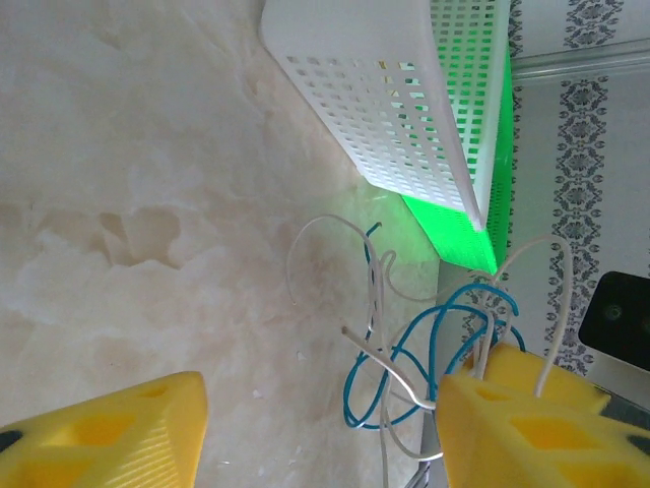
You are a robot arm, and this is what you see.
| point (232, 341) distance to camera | 224 mm |
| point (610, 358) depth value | 194 mm |
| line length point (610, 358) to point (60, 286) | 245 mm |
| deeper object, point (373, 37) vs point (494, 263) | Point (494, 263) |
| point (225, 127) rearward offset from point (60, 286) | 68 mm |
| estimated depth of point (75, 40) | 140 mm |
